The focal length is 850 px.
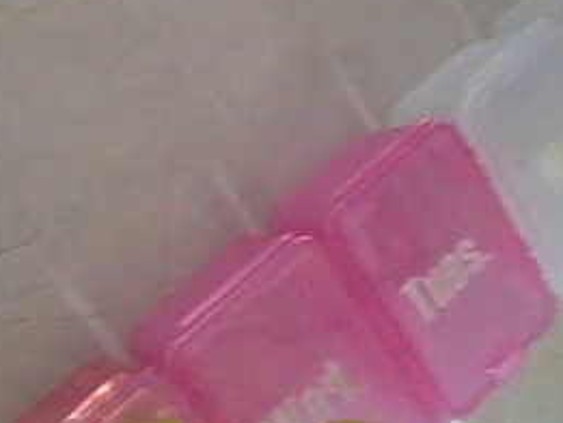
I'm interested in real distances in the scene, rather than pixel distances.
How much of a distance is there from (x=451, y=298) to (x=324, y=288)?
21 mm

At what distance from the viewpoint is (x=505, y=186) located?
132 millimetres

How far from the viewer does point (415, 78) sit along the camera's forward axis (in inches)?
5.98

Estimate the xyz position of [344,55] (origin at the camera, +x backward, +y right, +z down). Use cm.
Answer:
(-14.5, 1.1, -2.7)

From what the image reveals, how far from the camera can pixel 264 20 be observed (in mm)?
138

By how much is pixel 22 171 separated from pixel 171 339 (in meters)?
0.032

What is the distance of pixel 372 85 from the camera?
14.8 centimetres

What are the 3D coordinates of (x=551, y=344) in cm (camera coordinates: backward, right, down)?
(-16.6, 5.1, 2.5)

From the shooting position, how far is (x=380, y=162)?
124 mm

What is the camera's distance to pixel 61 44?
122mm

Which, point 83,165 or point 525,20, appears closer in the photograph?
point 83,165

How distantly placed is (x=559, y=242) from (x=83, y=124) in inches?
3.02

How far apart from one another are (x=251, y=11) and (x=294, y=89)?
1.5 centimetres

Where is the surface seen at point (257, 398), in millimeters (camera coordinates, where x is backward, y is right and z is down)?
(-115, -3, 25)

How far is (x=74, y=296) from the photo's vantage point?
123 millimetres

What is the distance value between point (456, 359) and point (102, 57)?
6.9 centimetres

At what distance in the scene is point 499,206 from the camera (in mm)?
131

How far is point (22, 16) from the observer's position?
0.120 m

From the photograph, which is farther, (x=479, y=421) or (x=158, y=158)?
(x=479, y=421)

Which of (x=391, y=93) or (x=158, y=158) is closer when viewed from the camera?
(x=158, y=158)

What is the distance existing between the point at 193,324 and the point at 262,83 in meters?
0.044
